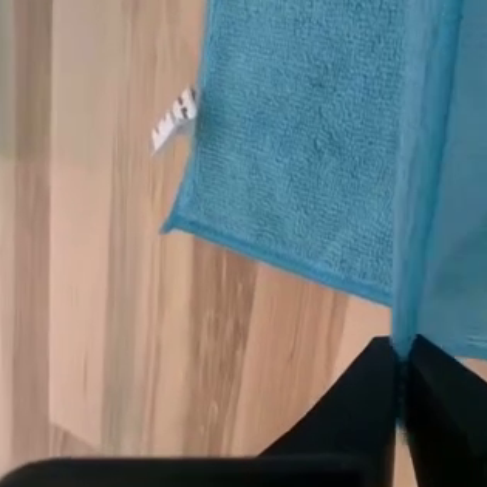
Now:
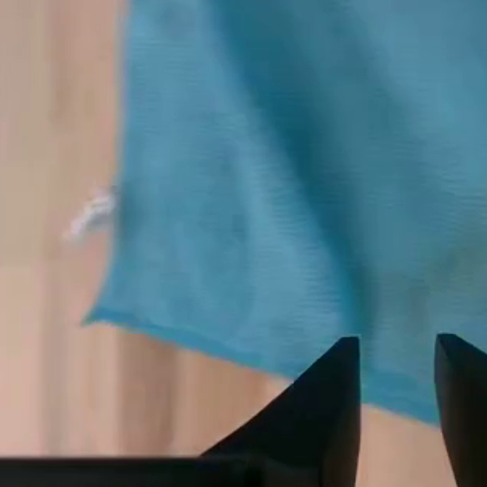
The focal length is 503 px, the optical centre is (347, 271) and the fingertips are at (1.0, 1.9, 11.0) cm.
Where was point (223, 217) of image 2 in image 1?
[314, 133]
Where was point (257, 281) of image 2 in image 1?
[349, 203]
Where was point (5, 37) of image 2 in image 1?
out of view
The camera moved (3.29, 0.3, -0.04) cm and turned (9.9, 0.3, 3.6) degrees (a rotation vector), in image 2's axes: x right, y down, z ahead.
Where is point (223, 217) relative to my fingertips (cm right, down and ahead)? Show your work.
In image 1: (314, 133)
Lens distortion: small
Without the rotation = (314, 133) rotated by (-9.9, -0.3, -3.6) degrees = (307, 225)
Parallax in x = 307 - 223 = 84 px
Pixels from centre = 307 - 347 = -40 px
Depth = (focal length · move right - pixels from centre · move ahead) / parallax = (503 · 3.29 - (-40) · (-0.04)) / 84 = (1654.87 - 1.6) / 84 = 1653.27 / 84 = 19.7 cm
Right of the camera = (x - centre x) · depth / focal length = (223 - 347) · 19.7 / 503 = -4.9 cm
Down from the camera = (y - centre y) · depth / focal length = (217 - 271) · 19.7 / 503 = -2.1 cm
From the fingertips = (right, down, depth) - fingertips = (-4.9, -2.1, 19.7) - (1.0, 1.9, 11.0) = (-5.9, -4.0, 8.7) cm
Between the fingers? no
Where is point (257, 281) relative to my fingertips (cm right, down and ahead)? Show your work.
In image 1: (349, 203)
Lens distortion: small
Without the rotation = (349, 203) rotated by (-9.9, -0.3, -3.6) degrees = (345, 290)
Parallax in x = 345 - 257 = 88 px
Pixels from centre = 345 - 347 = -2 px
Depth = (focal length · move right - pixels from centre · move ahead) / parallax = (503 · 3.29 - (-2) · (-0.04)) / 88 = (1654.87 - 0.08) / 88 = 1654.79 / 88 = 18.8 cm
Right of the camera = (x - centre x) · depth / focal length = (257 - 347) · 18.8 / 503 = -3.4 cm
Down from the camera = (y - centre y) · depth / focal length = (281 - 271) · 18.8 / 503 = 0.4 cm
From the fingertips = (right, down, depth) - fingertips = (-3.4, 0.4, 18.8) - (1.0, 1.9, 11.0) = (-4.4, -1.5, 7.8) cm
Between the fingers? no
